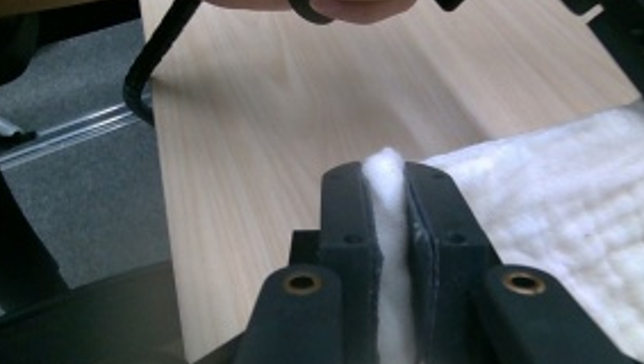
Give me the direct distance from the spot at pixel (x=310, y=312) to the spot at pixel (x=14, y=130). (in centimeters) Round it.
150
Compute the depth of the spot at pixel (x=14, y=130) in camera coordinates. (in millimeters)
1316
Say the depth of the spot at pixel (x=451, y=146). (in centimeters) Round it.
22
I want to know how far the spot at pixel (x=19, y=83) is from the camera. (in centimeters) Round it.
149
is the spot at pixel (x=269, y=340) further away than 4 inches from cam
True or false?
false
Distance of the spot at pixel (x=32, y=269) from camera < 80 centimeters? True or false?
true
